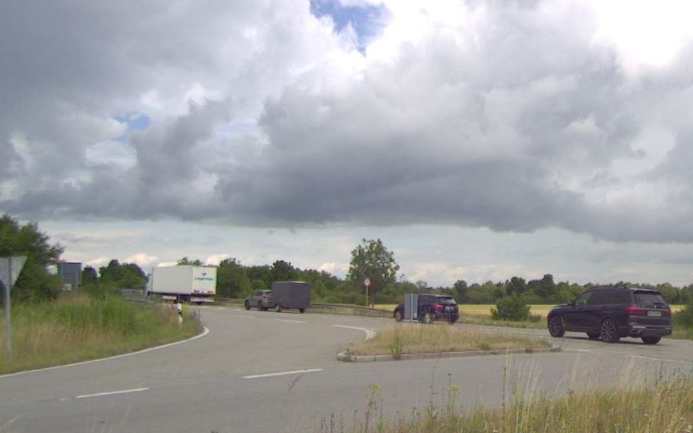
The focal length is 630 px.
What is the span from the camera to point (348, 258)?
58363mm

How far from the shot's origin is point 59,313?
69.6 ft

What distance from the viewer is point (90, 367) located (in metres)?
12.2

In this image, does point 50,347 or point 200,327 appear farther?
point 200,327

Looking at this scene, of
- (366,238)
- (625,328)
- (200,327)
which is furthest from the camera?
(366,238)

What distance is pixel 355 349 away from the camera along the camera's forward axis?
13.2m

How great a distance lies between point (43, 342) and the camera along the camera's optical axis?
1722cm

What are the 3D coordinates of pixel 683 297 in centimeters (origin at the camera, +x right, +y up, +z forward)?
(1880, -429, 3284)

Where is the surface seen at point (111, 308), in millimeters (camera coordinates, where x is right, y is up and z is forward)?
(-7507, -2951, 21759)

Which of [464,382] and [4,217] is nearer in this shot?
[464,382]

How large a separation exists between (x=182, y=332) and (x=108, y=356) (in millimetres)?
6989

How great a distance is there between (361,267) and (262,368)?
119 ft

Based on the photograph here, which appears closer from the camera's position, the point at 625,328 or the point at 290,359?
the point at 290,359

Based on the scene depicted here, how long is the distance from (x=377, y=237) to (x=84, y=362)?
45.7m

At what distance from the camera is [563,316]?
71.8 ft

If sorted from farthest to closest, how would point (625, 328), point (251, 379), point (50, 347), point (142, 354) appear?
point (625, 328) > point (50, 347) > point (142, 354) > point (251, 379)

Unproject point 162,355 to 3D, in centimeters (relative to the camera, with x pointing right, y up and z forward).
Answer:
(-391, -292, 1418)

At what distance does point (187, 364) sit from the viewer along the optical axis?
1232cm

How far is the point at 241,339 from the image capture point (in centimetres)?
1754

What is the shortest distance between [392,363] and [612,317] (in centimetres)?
1062

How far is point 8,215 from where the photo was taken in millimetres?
48761

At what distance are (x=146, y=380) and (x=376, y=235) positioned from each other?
159ft

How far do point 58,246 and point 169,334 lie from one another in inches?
885
